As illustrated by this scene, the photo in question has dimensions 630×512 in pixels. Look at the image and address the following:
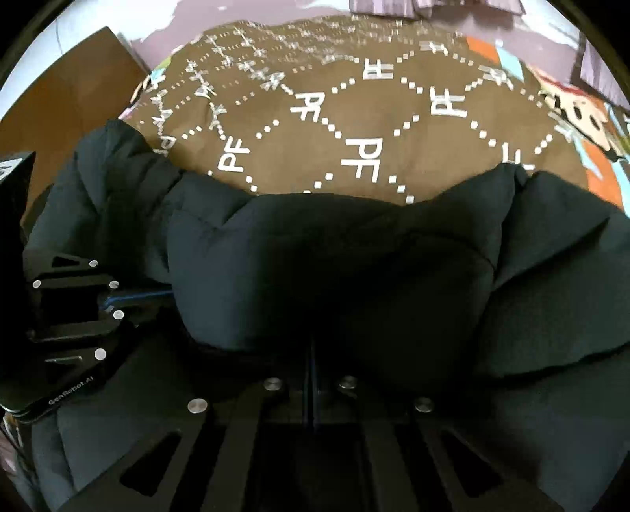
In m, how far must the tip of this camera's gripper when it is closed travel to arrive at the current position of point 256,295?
0.039

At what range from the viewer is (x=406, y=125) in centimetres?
12.6

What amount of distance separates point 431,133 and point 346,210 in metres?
0.080

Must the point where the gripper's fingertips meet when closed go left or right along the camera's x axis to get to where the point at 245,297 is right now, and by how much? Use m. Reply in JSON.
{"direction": "left", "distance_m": 0.035}

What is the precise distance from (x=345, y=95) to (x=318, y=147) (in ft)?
0.183

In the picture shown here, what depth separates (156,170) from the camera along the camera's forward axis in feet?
0.489

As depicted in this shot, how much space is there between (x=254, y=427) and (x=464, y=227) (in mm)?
117

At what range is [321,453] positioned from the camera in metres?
0.066

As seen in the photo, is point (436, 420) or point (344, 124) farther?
point (344, 124)

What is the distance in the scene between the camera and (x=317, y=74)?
0.535 feet

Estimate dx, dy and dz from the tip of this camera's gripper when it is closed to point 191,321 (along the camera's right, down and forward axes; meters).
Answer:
(-0.074, -0.007, 0.003)

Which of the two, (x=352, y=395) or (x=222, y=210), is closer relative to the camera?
(x=352, y=395)

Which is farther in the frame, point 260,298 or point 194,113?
point 194,113

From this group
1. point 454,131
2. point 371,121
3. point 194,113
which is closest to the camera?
point 454,131

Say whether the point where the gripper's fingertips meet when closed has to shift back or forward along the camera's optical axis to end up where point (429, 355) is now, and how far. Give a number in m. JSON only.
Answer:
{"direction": "back", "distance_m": 0.038}

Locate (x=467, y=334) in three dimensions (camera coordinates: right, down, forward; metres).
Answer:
(0.068, 0.027, 0.087)

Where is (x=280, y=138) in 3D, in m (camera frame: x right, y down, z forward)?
(-0.023, -0.098, 0.155)

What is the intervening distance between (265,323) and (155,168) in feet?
0.495

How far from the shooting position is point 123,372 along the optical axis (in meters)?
0.086

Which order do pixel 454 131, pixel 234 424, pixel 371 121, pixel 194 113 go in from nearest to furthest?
1. pixel 234 424
2. pixel 454 131
3. pixel 371 121
4. pixel 194 113

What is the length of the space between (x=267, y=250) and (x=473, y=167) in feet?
0.420

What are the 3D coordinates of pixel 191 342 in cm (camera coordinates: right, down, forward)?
(-7.4, 4.3, 13.2)

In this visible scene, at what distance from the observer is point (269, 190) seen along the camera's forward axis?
150 mm

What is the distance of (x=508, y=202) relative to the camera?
0.085m

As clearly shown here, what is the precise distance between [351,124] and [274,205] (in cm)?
8.1

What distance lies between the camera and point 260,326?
12.0 centimetres

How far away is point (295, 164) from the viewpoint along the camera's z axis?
0.147 metres
